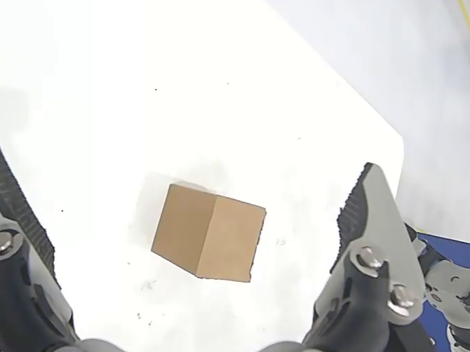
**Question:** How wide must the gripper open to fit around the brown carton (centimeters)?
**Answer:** That'd be about 10.7 centimeters.

